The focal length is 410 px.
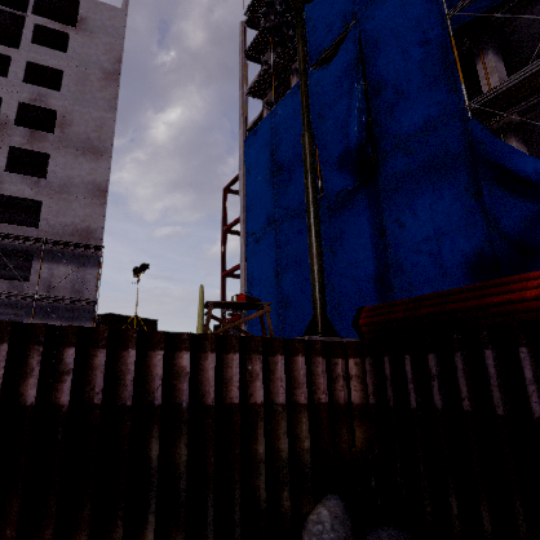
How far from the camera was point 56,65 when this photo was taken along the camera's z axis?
31.3 m

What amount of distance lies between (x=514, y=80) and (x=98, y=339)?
14.2 meters

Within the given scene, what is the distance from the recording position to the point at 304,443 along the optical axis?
837cm

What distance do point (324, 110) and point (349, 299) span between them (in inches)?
381

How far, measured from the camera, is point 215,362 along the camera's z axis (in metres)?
7.76

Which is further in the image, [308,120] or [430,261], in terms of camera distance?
[430,261]

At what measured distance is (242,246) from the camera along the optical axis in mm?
32254

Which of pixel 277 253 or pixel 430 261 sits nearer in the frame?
pixel 430 261

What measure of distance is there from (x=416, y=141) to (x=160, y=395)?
13689mm

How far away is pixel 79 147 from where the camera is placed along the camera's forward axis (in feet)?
101

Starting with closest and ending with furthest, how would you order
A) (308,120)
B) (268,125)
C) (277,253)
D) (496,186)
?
(308,120)
(496,186)
(277,253)
(268,125)

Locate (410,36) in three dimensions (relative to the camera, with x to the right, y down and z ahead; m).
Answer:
(5.61, -9.50, 16.92)

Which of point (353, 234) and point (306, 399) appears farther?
point (353, 234)

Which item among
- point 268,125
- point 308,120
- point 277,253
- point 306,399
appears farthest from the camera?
point 268,125

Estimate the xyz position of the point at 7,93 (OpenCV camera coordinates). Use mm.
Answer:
(-20430, -13749, 28768)

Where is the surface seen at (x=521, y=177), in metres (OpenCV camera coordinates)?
(6.92, -2.65, 12.43)

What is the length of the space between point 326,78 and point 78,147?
67.7 ft

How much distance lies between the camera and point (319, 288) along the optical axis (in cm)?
1036

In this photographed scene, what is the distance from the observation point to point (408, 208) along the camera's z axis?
16266 mm

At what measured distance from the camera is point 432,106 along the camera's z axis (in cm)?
1573

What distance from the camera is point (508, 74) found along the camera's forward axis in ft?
60.1

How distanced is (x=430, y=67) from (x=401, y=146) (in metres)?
3.00

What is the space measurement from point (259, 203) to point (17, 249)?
17.3 metres
